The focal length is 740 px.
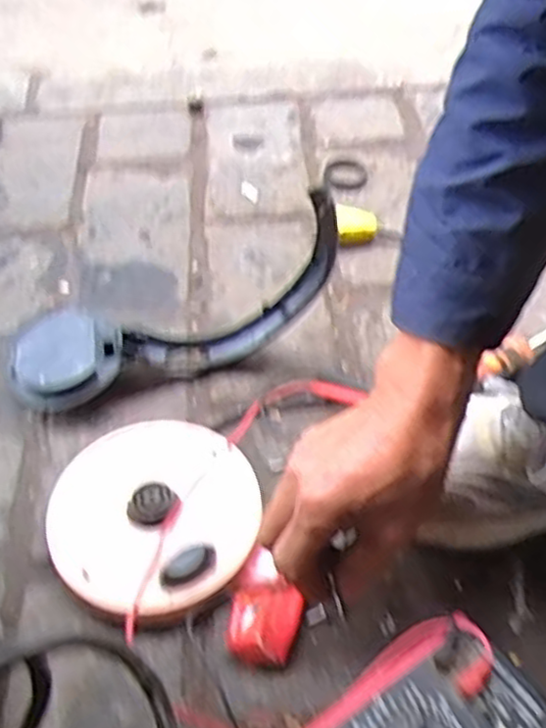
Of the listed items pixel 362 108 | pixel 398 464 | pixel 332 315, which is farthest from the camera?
pixel 362 108

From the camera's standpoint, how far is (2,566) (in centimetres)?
49.9

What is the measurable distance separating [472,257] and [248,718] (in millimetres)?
291

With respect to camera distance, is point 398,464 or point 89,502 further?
point 89,502

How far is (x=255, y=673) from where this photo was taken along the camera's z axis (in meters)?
0.450

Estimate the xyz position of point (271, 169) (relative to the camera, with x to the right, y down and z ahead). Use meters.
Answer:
(-0.002, -0.216, 0.824)

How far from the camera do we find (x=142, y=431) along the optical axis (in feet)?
1.834

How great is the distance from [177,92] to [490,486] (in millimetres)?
694

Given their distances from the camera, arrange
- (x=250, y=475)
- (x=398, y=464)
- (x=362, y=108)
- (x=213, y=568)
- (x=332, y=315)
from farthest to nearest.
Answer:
(x=362, y=108) > (x=332, y=315) > (x=250, y=475) > (x=213, y=568) > (x=398, y=464)

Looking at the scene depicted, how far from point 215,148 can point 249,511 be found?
493mm

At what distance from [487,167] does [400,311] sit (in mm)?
89

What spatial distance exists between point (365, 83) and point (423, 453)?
694 mm

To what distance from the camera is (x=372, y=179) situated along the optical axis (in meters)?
0.811

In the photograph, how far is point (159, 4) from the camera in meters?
1.646

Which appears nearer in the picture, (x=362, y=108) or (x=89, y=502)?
(x=89, y=502)

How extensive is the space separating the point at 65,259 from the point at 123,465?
0.290 meters

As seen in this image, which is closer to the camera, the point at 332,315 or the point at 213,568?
the point at 213,568

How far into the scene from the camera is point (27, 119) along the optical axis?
946mm

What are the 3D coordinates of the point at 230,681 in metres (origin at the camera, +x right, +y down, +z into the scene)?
(-0.026, 0.192, 0.447)

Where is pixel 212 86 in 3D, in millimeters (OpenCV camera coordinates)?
(-78, -355, 954)

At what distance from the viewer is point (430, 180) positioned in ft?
1.296

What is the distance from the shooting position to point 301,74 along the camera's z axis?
3.185 feet

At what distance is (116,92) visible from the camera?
0.982 meters
